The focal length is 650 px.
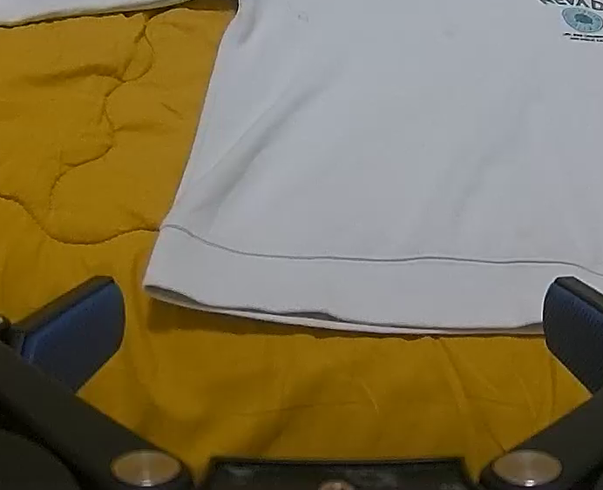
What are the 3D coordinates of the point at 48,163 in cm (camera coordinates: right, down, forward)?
(-17.0, -5.0, 41.2)

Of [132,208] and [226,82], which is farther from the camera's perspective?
[226,82]

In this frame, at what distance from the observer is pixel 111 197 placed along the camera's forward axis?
0.407 metres

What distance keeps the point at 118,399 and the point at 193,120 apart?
0.737 feet

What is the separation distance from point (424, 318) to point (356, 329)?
0.124 ft

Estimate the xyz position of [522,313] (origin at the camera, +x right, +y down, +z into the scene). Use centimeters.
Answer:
(12.4, 4.2, 35.6)

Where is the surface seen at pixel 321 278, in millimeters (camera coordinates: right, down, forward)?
(11, 19, 367)

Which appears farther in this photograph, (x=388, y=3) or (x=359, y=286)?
(x=388, y=3)

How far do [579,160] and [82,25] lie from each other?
1.424ft

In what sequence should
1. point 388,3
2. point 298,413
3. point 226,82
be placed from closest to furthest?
1. point 298,413
2. point 226,82
3. point 388,3

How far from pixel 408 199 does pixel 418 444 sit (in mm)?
165

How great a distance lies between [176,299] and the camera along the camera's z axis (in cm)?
34.5

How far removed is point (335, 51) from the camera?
1.719 feet

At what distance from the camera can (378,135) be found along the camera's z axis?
461 millimetres

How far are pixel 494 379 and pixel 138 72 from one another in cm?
36.0

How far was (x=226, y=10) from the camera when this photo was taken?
570 millimetres

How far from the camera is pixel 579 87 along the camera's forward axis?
0.519m

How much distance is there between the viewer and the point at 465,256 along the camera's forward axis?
38.7 cm

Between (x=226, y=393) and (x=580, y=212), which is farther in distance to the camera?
(x=580, y=212)

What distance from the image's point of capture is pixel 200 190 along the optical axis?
405 mm

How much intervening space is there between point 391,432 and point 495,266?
0.121 m

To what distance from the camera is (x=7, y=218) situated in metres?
0.376

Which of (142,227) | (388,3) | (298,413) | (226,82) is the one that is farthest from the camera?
(388,3)
